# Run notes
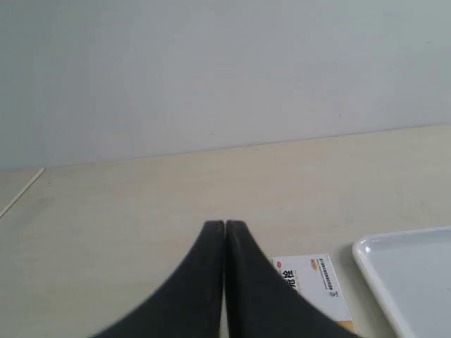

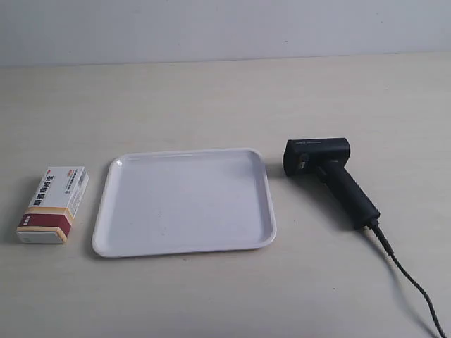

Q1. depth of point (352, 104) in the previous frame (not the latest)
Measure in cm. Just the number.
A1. 65.8

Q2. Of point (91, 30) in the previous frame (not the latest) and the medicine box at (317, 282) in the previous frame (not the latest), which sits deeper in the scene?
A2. point (91, 30) in the previous frame (not the latest)

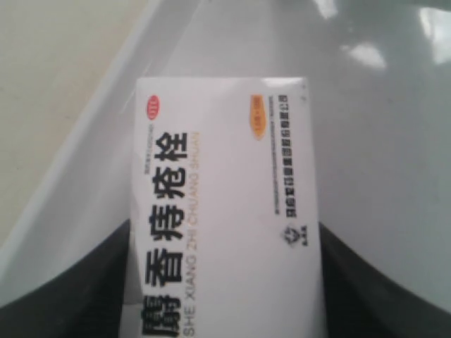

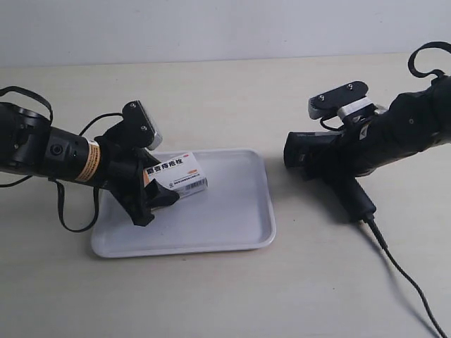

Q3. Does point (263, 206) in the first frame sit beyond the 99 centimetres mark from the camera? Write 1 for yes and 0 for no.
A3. 0

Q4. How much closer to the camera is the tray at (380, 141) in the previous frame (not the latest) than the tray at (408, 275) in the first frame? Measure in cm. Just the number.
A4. 21.9

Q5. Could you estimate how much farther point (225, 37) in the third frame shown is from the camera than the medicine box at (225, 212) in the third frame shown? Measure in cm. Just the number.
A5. 6.8

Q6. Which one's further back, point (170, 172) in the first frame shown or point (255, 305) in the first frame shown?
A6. point (170, 172) in the first frame shown

